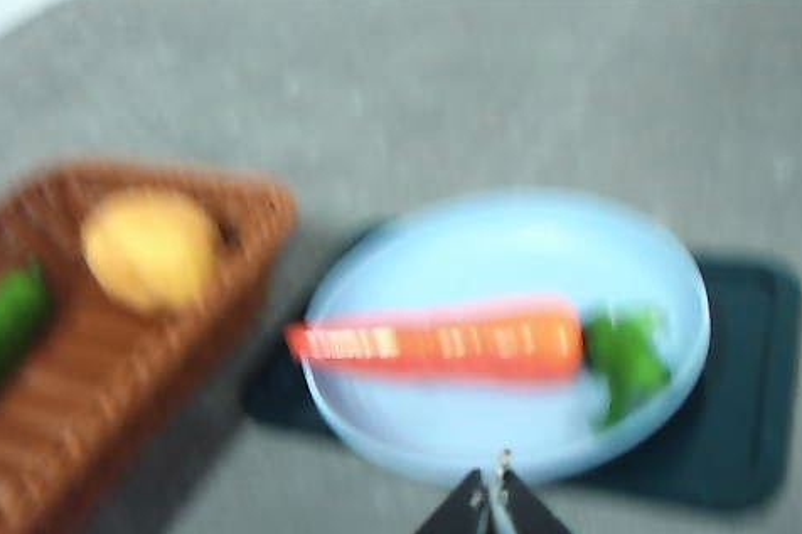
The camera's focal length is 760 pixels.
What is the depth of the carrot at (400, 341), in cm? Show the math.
Physical size ≈ 14.1 cm
Edges: (287, 341), (582, 341)
Apparent size = 582 − 287 = 295 px
Depth = focal length × physical size / apparent size = 760 × 14.1 / 295 = 36.3 cm
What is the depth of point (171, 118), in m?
0.647
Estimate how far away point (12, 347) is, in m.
0.426
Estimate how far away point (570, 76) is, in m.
0.604
